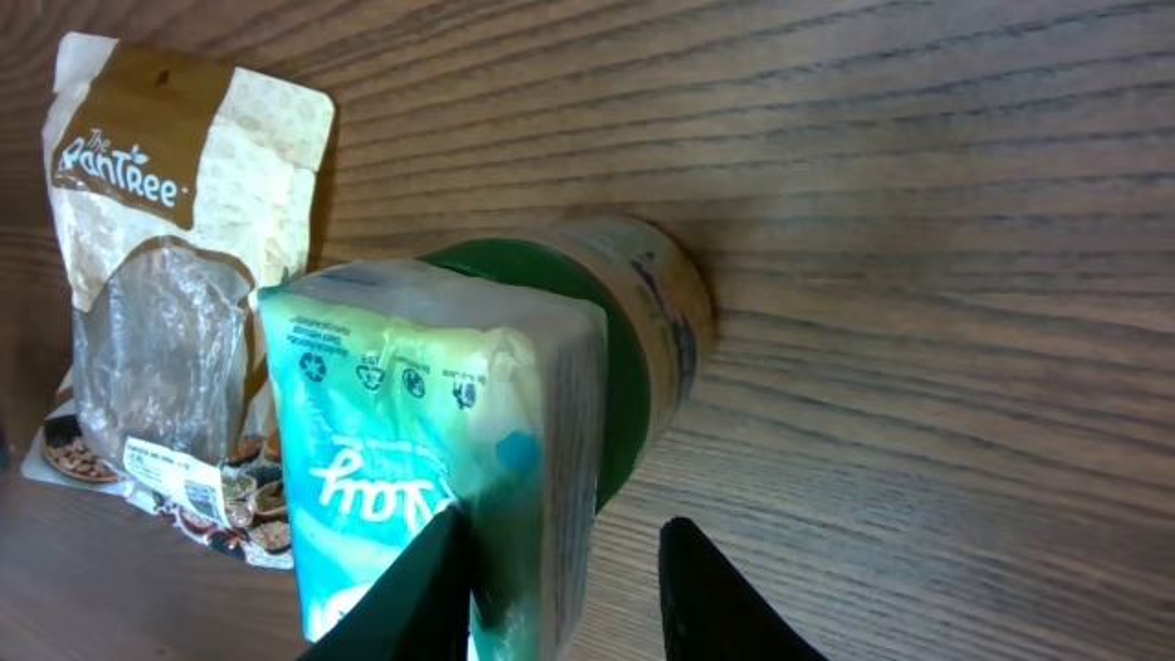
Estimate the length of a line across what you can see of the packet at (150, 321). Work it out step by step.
Physical size ≈ 18.4 cm
Edges: (122, 470), (200, 58)
Size in the image = √((200 - 122)² + (470 - 58)²) = 419 px
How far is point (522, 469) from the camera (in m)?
0.083
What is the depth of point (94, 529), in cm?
40.4
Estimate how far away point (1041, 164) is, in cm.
13.4
